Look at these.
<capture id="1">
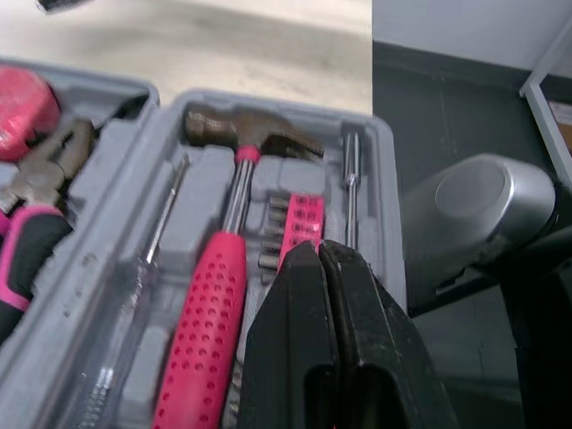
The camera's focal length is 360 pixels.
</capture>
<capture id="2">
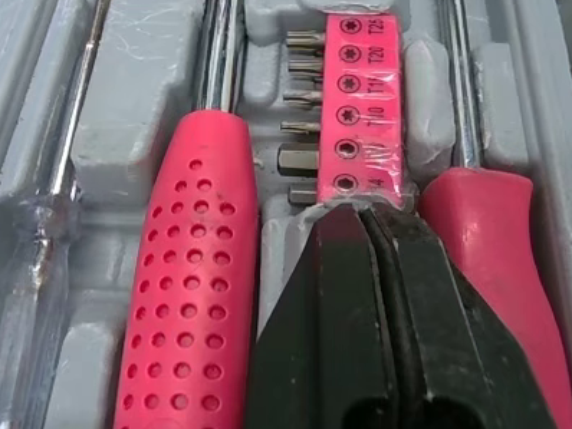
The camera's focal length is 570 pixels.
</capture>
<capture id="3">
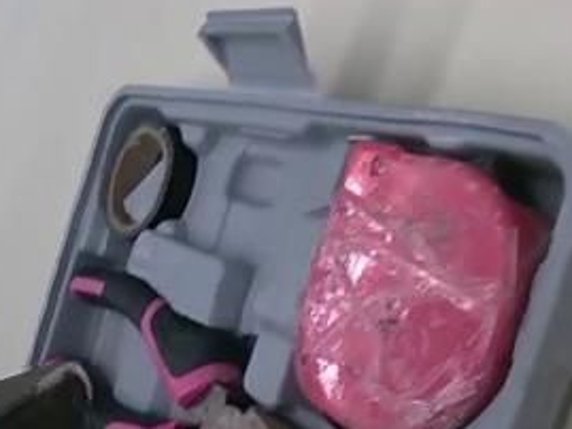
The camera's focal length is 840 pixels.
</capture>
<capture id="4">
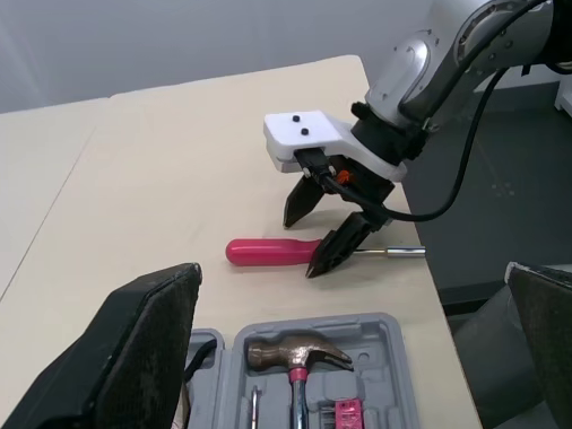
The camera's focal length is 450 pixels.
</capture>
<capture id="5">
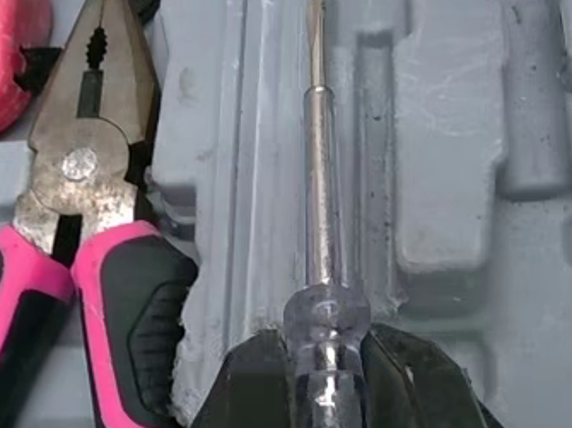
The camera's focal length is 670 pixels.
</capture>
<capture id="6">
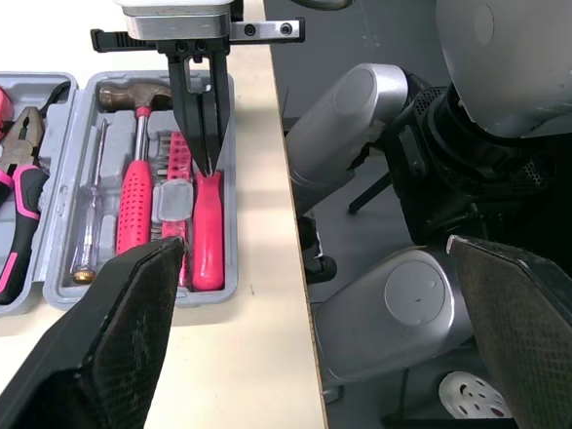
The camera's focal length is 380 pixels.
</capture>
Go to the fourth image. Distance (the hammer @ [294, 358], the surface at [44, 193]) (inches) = 15.4
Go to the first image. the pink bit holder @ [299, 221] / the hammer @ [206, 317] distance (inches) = 2.1
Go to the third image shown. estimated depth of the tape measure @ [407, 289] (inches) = 6.5
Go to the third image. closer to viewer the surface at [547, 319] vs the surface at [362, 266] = surface at [547, 319]
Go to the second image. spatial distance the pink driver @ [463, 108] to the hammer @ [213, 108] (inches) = 2.0
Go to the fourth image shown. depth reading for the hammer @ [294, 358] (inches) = 11.8
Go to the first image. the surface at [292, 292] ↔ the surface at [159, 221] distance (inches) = 3.8
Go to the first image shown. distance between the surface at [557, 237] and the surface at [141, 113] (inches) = 10.8
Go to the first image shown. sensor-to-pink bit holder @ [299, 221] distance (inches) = 5.9
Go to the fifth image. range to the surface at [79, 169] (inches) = 5.3
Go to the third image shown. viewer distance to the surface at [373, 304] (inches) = 6.7
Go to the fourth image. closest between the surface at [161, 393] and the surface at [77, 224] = surface at [161, 393]
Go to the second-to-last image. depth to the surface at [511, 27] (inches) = 5.4
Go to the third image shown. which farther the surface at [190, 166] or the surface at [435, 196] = surface at [190, 166]
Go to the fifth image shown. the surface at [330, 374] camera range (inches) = 3.7
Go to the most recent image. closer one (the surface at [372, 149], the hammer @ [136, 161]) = hammer @ [136, 161]
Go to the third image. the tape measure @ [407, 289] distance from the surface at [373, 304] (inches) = 0.3
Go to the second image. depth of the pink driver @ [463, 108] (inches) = 4.5
